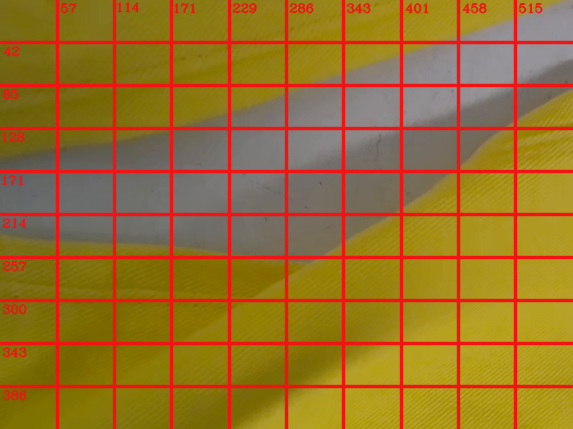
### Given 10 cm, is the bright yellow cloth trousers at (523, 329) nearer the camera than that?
No.

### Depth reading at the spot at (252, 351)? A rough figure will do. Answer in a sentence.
The photo places the spot at (252, 351) at a depth of 15 cm.

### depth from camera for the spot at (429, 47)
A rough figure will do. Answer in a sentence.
In this image, the depth of the spot at (429, 47) is roughly 15 cm.

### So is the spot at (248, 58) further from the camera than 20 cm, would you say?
No.

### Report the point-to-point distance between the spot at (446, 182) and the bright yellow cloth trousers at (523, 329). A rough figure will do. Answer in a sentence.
A string stretched from the spot at (446, 182) to the bright yellow cloth trousers at (523, 329) would measure 5 cm.

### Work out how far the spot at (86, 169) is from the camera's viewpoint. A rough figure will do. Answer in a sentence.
The distance from the camera to the spot at (86, 169) is 15 cm.

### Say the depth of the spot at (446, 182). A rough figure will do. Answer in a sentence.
Judging by eye, the spot at (446, 182) is 15 cm from the camera.

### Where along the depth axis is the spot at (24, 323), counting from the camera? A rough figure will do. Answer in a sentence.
Seen from the camera, the spot at (24, 323) lies at a depth of 15 cm.

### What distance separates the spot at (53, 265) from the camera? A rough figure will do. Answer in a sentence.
The photo places the spot at (53, 265) at a depth of 15 cm.

